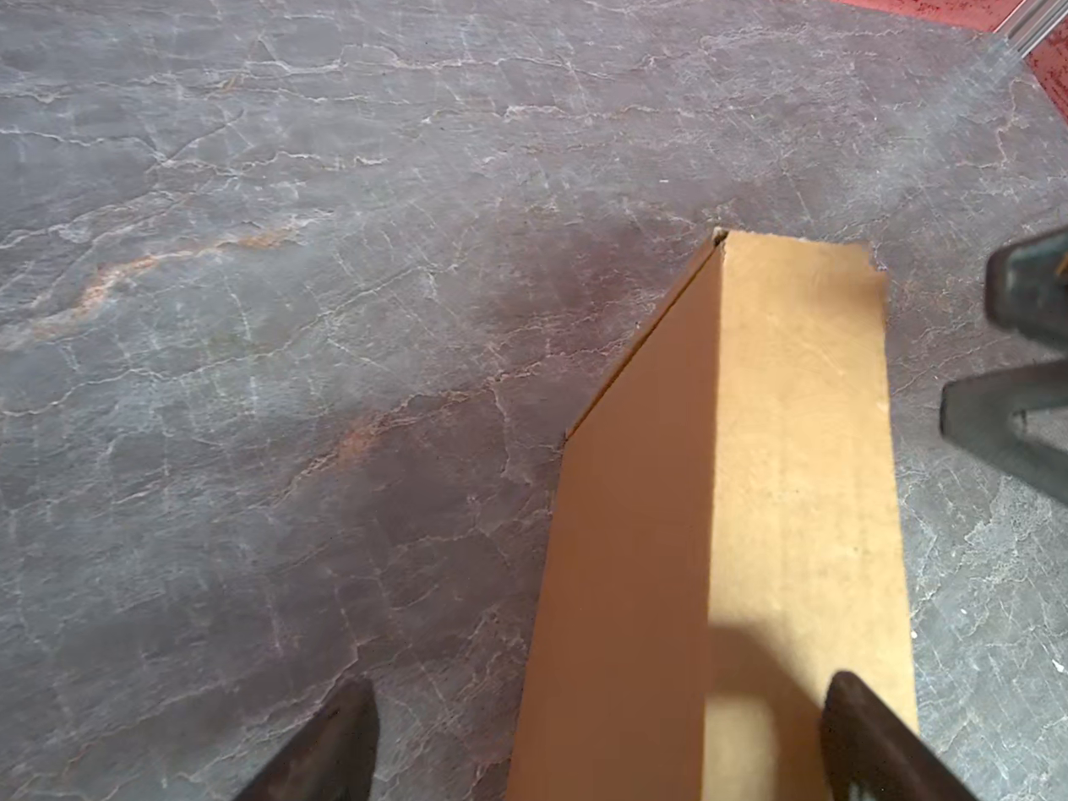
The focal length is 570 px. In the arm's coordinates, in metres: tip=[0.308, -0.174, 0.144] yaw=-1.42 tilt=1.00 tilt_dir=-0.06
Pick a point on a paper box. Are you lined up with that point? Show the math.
Paper box: at (716, 494)
Spot straight below the gripper: (473, 716)
Gap right in the image: about 0.025 m
Gap up in the image: about 0.037 m
Image right, in the arm's axes = (cos(yaw), sin(yaw)) = (cos(-1.42), sin(-1.42)) = (0.150, -0.989)
Image up, in the arm's axes = (-sin(yaw), cos(yaw)) = (0.989, 0.150)
Move = gap right * image right + gap up * image up = 0.025 * (0.150, -0.989) + 0.037 * (0.989, 0.150) = (0.040, -0.019) m
New position = tip + move = (0.308, -0.174) + (0.040, -0.019) = (0.348, -0.193) m
Length of the move = sqrt(0.040^2 + (-0.019)^2) = 0.044 m
Lined up (within 0.02 m)? 0.044 >= 0.02, so no
